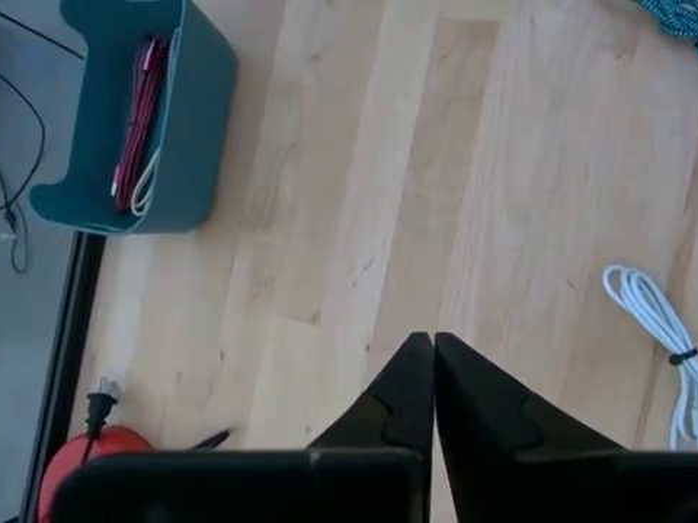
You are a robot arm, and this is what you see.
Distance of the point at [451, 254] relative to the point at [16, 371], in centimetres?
207.5
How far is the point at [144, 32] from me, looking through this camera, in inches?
17.2
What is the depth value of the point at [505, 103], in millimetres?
329
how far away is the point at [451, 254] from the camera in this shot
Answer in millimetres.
339
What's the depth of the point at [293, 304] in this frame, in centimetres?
39.4
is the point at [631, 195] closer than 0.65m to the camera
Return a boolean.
True
